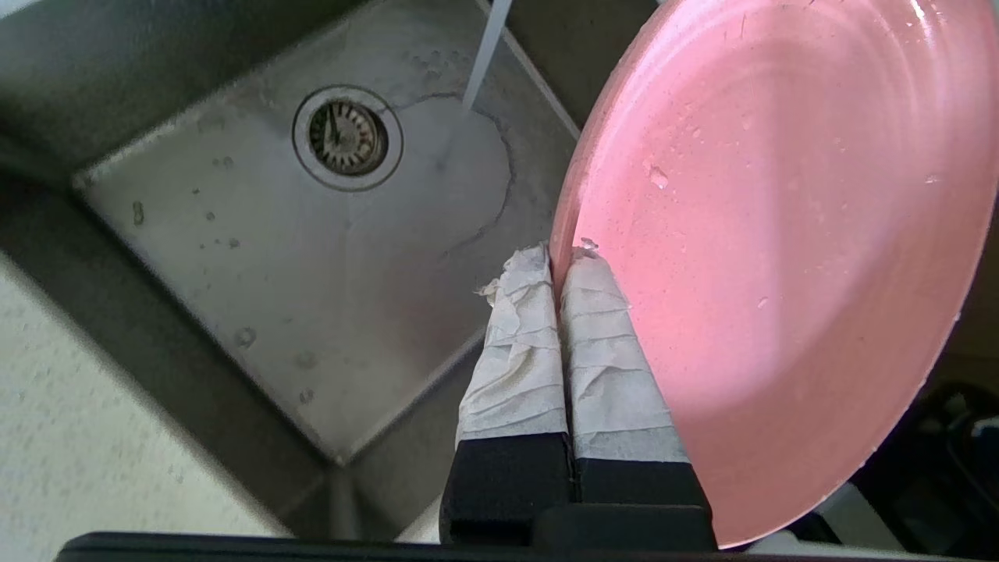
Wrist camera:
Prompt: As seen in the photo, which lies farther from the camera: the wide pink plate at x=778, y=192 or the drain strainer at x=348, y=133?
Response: The drain strainer is the farther one.

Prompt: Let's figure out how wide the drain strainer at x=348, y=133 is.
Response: Best guess: 4.6 inches.

